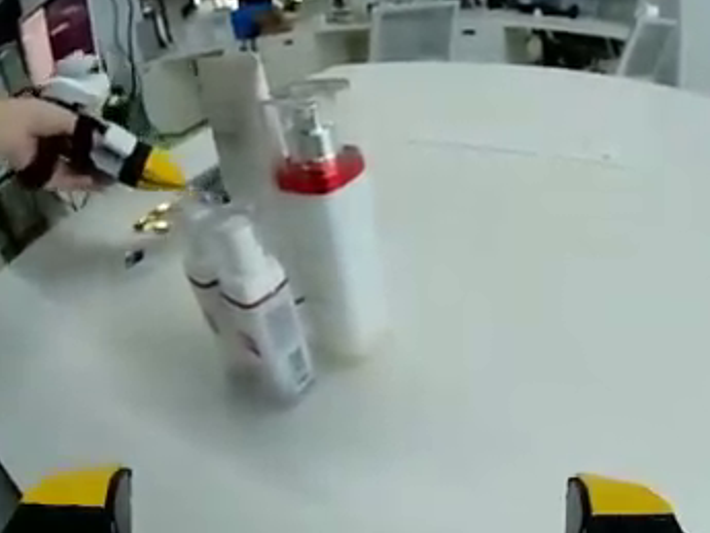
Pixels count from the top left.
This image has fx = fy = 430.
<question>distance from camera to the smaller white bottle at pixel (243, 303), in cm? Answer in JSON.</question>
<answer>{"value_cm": 20.4}</answer>
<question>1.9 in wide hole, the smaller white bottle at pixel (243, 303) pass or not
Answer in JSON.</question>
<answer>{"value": true}</answer>
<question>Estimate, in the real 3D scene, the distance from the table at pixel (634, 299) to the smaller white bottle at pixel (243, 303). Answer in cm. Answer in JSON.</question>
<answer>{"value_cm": 27.2}</answer>
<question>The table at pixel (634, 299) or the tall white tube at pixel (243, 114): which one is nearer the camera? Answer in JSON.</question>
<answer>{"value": "tall white tube"}</answer>
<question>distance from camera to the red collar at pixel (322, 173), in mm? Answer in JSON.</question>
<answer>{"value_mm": 199}</answer>
